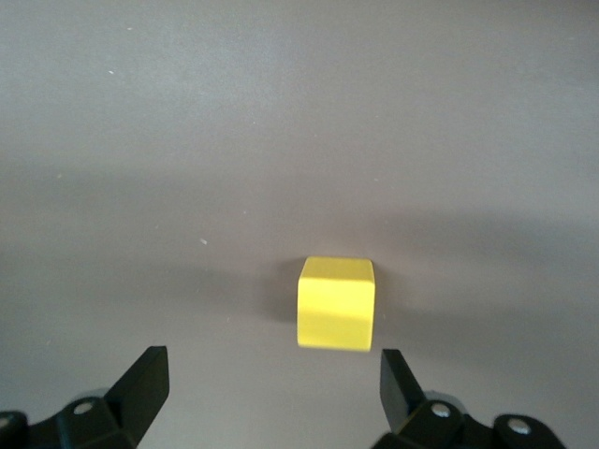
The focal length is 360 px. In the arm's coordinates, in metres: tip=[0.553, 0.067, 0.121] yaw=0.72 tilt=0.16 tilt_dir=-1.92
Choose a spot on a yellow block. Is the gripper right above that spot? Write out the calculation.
Yellow block: pixel (335, 285)
Going straight down, the gripper lands at: (300, 295)
Offset right in the image ≈ 0.023 m
Offset up in the image ≈ 0.006 m
Image right, in the arm's axes = (cos(yaw), sin(yaw)) = (cos(0.72), sin(0.72)) = (0.752, 0.659)
Image up, in the arm's axes = (-sin(yaw), cos(yaw)) = (-0.659, 0.752)
Move = offset right × image right + offset up × image up = 0.023 × (0.752, 0.659) + 0.006 × (-0.659, 0.752) = (0.013, 0.020) m
New position = tip + move = (0.553, 0.067) + (0.013, 0.020) = (0.566, 0.087) m
Distance to move = √(0.013² + 0.020²) = 0.024 m
Lined up (within 0.02 m)? 0.024 ≥ 0.02, so no
